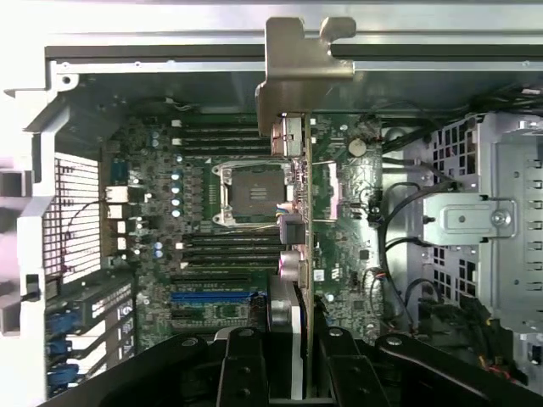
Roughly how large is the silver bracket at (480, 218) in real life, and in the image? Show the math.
Physical size: about 8.6 cm
Endpoints: (425, 218), (516, 218)
Apparent size = 516 - 425 = 91 px
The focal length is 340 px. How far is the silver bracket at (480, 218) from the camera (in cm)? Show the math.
Distance from the camera = focal length * physical size / apparent size = 340 * 8.6 / 91 = 32.1 cm
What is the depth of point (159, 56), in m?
0.229
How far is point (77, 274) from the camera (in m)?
0.299
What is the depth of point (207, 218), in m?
0.379
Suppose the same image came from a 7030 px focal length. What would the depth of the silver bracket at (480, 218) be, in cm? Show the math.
Distance from the camera = focal length * physical size / apparent size = 7030 * 8.6 / 91 = 664.4 cm
